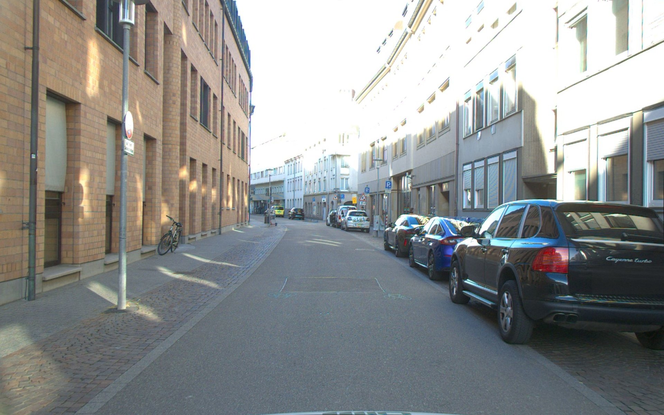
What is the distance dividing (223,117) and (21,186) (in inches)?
993

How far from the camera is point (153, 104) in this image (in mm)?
16745

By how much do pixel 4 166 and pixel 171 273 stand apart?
227 inches

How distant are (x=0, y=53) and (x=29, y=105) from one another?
3.30 ft

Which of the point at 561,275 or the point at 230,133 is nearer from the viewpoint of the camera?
the point at 561,275

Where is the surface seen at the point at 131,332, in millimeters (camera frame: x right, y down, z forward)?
(-2560, 1526, 6960)

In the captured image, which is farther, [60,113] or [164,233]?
[164,233]

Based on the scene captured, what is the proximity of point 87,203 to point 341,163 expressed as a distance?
191 feet

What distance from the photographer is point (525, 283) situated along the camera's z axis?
637 cm

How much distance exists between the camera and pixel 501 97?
700 inches

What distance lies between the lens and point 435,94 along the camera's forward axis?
91.6ft

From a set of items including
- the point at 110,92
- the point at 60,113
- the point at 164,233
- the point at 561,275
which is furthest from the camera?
the point at 164,233

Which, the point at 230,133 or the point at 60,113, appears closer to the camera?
the point at 60,113

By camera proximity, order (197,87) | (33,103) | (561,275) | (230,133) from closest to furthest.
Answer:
(561,275), (33,103), (197,87), (230,133)

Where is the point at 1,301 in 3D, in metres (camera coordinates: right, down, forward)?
(-5.09, 1.40, 8.46)

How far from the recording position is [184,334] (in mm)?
6880

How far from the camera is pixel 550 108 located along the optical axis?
51.5ft

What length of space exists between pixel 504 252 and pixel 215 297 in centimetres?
500

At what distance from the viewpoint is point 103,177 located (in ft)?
41.3

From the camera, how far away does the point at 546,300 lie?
6.03 m

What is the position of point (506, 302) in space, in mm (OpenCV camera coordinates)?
(2090, 1159, 6914)

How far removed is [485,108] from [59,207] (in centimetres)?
1384

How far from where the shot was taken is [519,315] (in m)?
6.47
